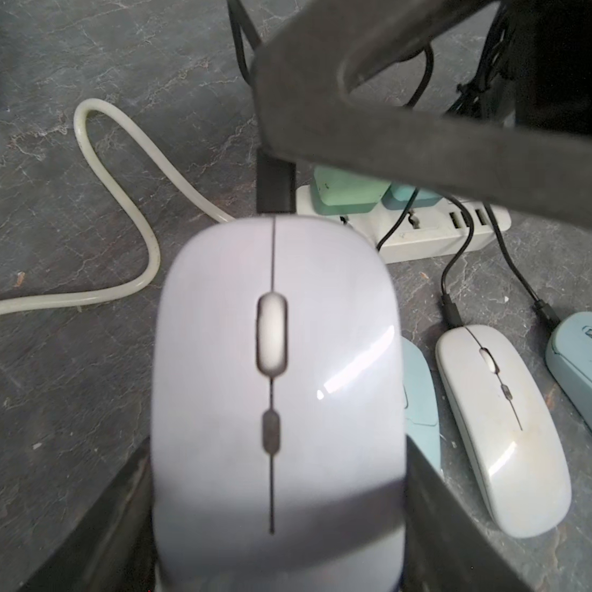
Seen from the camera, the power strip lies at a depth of 24 cm.
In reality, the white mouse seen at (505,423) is 6 cm wide.
